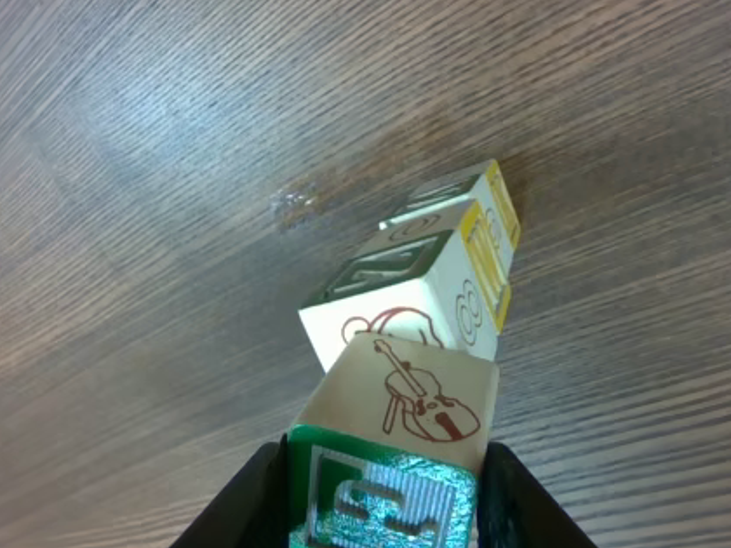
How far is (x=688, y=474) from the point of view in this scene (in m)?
0.231

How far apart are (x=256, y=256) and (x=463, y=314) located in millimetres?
163

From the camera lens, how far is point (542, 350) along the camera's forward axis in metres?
0.233

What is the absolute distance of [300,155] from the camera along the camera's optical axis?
0.781 feet

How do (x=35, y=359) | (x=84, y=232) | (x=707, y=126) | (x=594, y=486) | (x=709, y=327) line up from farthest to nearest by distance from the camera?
(x=35, y=359)
(x=84, y=232)
(x=594, y=486)
(x=709, y=327)
(x=707, y=126)

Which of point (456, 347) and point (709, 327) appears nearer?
point (456, 347)

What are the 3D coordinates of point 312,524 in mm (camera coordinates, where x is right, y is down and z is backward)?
(-9, 41, -93)

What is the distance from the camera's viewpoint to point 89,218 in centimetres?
29.1

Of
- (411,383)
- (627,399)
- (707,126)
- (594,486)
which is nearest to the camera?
(411,383)

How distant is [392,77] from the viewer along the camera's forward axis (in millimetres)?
213

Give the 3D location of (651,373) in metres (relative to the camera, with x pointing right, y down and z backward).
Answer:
(0.114, 0.039, -0.220)

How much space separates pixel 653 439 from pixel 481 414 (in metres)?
0.175

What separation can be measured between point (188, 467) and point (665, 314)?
0.885ft

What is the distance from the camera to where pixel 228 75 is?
0.236 meters

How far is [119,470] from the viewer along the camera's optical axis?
1.182 ft

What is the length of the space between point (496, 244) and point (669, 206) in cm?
7.7

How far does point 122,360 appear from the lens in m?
0.322

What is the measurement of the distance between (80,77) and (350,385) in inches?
9.24

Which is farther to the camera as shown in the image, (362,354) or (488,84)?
(488,84)

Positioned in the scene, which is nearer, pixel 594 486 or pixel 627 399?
pixel 627 399

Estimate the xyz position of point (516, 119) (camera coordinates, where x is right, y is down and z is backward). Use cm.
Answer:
(5.5, -5.6, -20.3)

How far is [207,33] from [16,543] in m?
0.417

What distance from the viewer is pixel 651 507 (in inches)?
9.53
